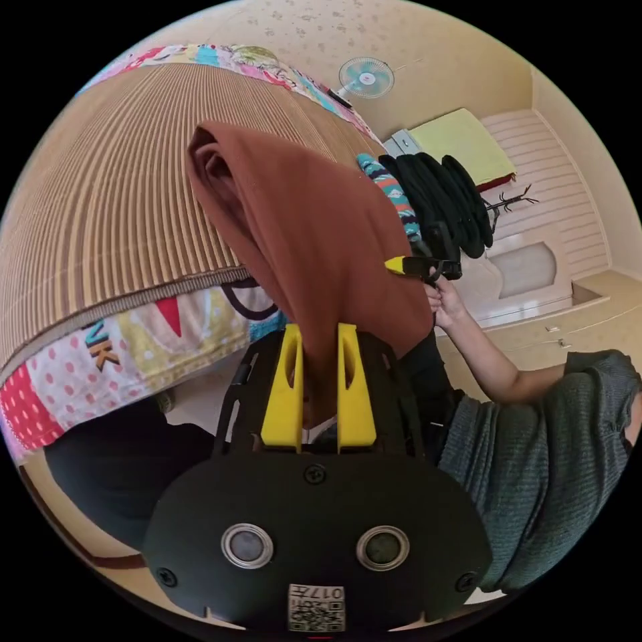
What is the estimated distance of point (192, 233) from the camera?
160 mm

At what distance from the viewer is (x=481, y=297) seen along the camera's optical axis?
212.1cm

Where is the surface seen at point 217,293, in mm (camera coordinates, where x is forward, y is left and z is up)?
(181, 114, 37)

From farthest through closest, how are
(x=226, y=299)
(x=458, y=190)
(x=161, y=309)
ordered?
(x=458, y=190), (x=226, y=299), (x=161, y=309)

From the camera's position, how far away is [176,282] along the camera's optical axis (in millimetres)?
148

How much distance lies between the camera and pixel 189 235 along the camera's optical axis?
0.514 ft

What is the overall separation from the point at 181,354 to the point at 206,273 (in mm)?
88

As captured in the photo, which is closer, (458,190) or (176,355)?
(176,355)

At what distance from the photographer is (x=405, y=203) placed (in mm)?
529

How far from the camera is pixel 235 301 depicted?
19.8 cm

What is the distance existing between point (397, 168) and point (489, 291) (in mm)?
2526

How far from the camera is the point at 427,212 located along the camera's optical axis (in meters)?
0.504

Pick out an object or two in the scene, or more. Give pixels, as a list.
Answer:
- colourful patchwork sheet (134,340)
- ribbed bamboo mat (114,180)

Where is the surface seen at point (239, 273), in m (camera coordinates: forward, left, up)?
(0.197, 0.095, 0.062)

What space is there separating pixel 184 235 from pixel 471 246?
80.3 centimetres

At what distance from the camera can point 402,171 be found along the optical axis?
0.501 metres

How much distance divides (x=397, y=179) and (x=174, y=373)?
32.30 inches

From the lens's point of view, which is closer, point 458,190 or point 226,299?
point 226,299
